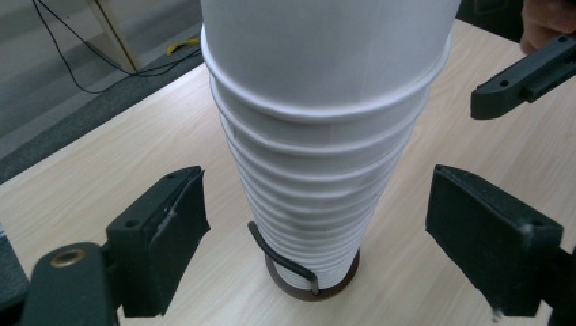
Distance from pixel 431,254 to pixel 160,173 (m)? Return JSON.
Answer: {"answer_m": 0.364}
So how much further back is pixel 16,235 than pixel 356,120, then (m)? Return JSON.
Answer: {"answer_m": 0.272}
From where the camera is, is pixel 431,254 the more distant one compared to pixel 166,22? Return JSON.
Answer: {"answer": false}
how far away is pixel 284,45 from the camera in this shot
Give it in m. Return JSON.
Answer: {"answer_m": 0.076}
